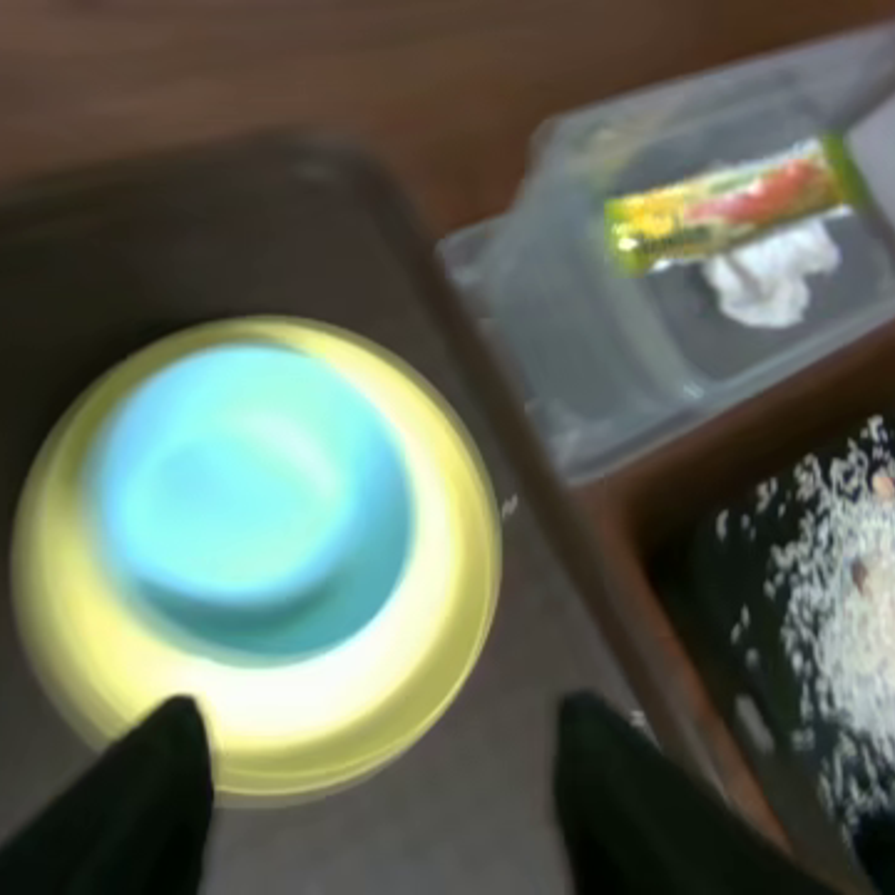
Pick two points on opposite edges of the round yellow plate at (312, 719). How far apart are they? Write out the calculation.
Real span ≈ 19.2 cm
Edge pixels: (33, 469), (483, 637)
Apparent span = sqrt((483 - 33)^2 + (637 - 469)^2) = 480 px
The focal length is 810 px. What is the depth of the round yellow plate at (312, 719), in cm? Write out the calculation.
Depth = focal length * real span / apparent span = 810 * 19.2 / 480 = 32.4 cm
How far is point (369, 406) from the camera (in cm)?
34.3
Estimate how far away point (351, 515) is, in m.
0.338
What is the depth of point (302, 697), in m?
0.318
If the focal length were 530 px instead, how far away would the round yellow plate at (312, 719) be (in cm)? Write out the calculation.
Depth = focal length * real span / apparent span = 530 * 19.2 / 480 = 21.2 cm
